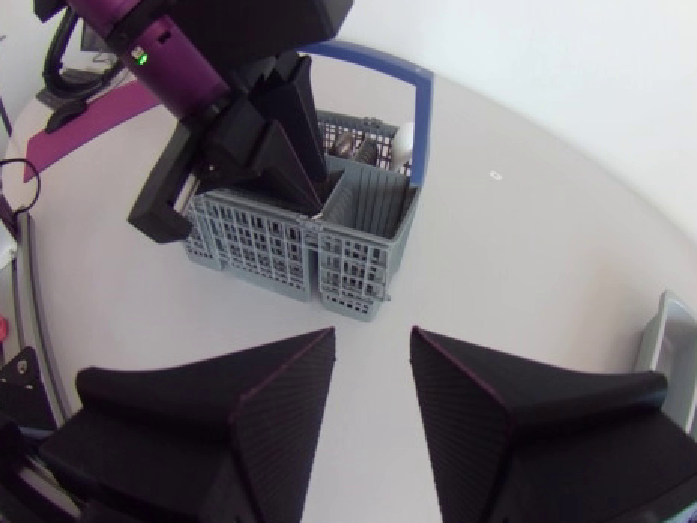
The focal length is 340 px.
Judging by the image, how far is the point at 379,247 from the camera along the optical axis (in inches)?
8.93

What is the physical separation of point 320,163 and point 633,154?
64.8 centimetres

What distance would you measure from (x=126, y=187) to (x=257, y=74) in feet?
1.310

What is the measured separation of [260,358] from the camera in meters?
0.067

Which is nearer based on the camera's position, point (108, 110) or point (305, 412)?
point (305, 412)

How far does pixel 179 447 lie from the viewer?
0.037 metres

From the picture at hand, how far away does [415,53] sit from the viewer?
73.3 cm

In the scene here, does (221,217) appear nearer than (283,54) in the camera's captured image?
No

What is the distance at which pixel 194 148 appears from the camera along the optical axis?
127 millimetres

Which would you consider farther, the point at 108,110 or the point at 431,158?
the point at 108,110

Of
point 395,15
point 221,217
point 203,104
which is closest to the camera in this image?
point 203,104

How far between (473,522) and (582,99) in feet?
2.391

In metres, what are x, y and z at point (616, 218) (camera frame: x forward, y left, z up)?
(0.439, -0.445, 0.067)

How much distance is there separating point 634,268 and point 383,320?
0.393m

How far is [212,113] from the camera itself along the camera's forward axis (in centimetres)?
12.9

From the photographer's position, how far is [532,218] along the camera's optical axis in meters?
0.419

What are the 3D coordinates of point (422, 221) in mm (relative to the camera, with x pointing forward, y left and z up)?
(400, -89, 48)

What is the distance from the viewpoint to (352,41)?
847 millimetres

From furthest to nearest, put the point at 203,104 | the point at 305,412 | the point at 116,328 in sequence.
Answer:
the point at 116,328
the point at 203,104
the point at 305,412

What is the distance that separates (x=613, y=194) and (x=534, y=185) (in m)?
0.197

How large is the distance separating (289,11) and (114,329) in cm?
33.3

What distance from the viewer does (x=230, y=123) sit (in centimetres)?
12.8

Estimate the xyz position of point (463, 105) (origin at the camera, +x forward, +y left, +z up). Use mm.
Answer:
(615, -230, 316)
